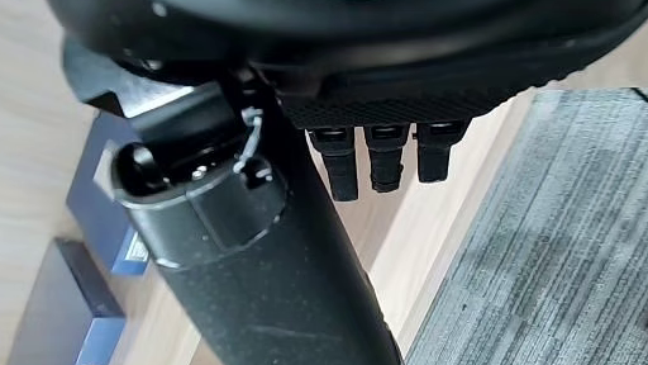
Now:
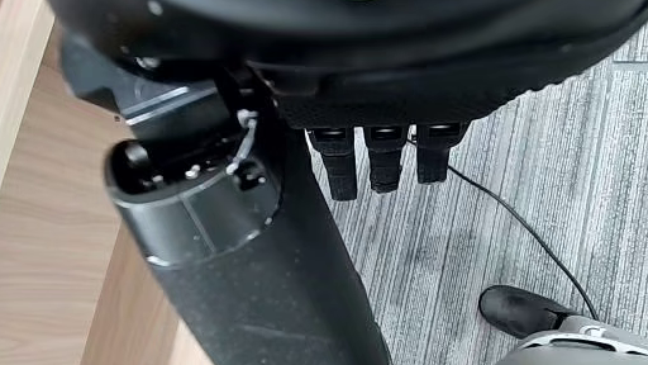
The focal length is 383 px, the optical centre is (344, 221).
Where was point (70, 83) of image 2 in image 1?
on the gripper
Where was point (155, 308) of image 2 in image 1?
hidden
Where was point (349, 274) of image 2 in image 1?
on the gripper
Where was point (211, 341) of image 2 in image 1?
on the gripper
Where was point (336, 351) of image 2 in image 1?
on the gripper
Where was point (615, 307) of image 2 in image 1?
out of view
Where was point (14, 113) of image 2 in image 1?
hidden
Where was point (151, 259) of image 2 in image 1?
on the gripper
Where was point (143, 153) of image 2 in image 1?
on the gripper
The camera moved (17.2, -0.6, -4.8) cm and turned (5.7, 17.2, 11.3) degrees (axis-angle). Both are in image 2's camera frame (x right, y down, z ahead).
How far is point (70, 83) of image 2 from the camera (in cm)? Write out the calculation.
Same point in image 1: it moves with the camera, so can't triangulate
Depth ~ 6.3 cm
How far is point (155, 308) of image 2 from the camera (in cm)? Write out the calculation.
Same point in image 1: hidden, so can't triangulate
Depth ~ 71.7 cm
